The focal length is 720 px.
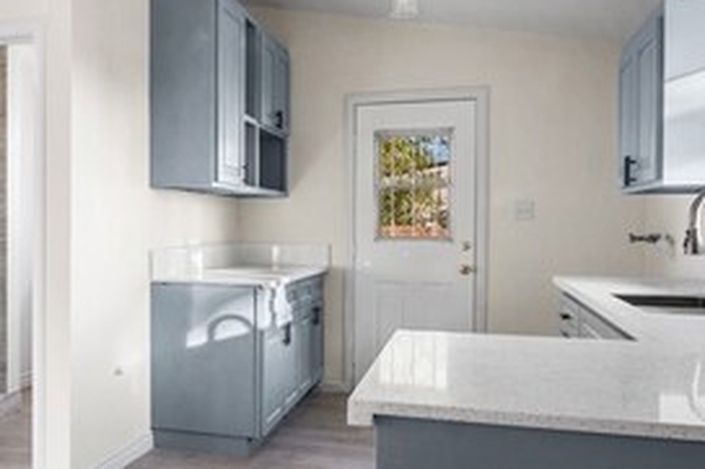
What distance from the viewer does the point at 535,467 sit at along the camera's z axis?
126 cm

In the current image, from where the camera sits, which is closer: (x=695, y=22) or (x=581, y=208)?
(x=695, y=22)

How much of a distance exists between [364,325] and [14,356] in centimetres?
255

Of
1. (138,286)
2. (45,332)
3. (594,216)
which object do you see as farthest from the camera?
(594,216)

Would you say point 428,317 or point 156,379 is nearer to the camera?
point 156,379

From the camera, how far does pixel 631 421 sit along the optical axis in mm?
1185

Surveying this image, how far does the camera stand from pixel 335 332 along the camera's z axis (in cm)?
535

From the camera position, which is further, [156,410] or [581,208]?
[581,208]

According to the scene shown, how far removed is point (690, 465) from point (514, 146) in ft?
13.3

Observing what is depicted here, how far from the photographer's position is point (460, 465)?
1272 mm

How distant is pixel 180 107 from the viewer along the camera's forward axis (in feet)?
12.3

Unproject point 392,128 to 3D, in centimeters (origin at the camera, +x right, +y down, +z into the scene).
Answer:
(25, -76, 528)

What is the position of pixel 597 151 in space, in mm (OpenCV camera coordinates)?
(1578, -552, 5092)

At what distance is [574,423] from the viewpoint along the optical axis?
3.90 ft

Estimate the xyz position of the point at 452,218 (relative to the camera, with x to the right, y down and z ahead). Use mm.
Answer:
(660, -110, 5229)

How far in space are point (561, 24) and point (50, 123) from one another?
3.31 metres

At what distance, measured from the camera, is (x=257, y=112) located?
14.6 ft

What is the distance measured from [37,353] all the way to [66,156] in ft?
2.87

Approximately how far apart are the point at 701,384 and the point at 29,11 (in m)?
2.94

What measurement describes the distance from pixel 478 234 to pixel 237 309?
206cm

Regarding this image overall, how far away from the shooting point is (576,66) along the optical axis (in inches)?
201

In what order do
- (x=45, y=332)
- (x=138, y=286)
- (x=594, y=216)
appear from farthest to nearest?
(x=594, y=216)
(x=138, y=286)
(x=45, y=332)

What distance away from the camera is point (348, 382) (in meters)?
5.32
